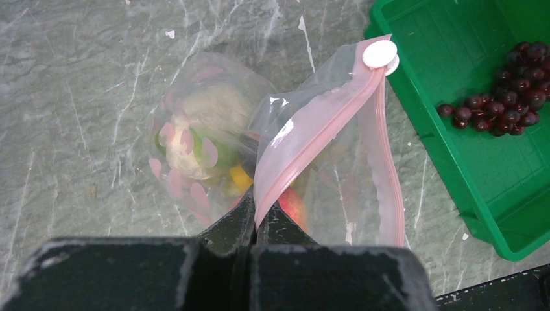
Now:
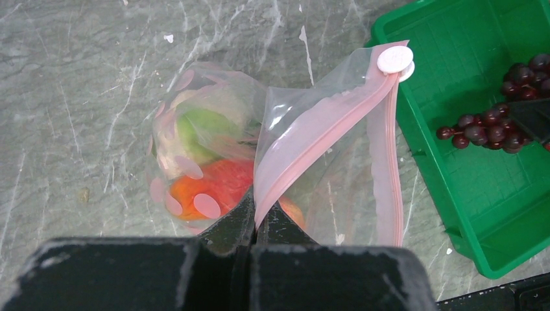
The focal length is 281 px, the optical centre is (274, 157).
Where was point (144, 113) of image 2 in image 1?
[149, 108]
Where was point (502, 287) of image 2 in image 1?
[525, 273]
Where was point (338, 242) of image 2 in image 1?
[348, 232]
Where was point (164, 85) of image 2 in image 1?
[167, 79]
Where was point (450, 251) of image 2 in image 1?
[466, 236]
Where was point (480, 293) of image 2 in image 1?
[502, 280]
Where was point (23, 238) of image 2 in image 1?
[34, 236]
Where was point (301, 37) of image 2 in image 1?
[300, 26]
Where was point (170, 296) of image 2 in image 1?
on the gripper
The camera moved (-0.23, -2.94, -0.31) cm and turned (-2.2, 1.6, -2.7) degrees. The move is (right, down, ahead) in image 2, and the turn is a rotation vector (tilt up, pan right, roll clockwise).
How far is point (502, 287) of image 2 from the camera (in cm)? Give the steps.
Match in image 1: (525, 273)
Lens distortion: small
Without the rotation = (525, 273) rotated by (2.2, -1.6, 2.7) degrees = (502, 269)
Parallax in y = 269 - 287 = -18 px
Pixels from centre = 269 - 157 = 112 px
Depth = (focal length × move down - pixels from centre × move ahead) / parallax = (281 × (-2.94) - 112 × (-0.31)) / (-18) = (-826.14 - (-34.72)) / (-18) = -791.42 / (-18) = 44.0 cm
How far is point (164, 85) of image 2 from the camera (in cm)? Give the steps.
Match in image 1: (167, 79)
Lens distortion: small
Without the rotation = (167, 79) rotated by (2.2, -1.6, 2.7) degrees = (161, 61)
Parallax in y = 61 - 85 = -24 px
Pixels from centre = 61 - 157 = -96 px
Depth = (focal length × move down - pixels from centre × move ahead) / parallax = (281 × (-2.94) - (-96) × (-0.31)) / (-24) = (-826.14 - 29.76) / (-24) = -855.9 / (-24) = 35.7 cm
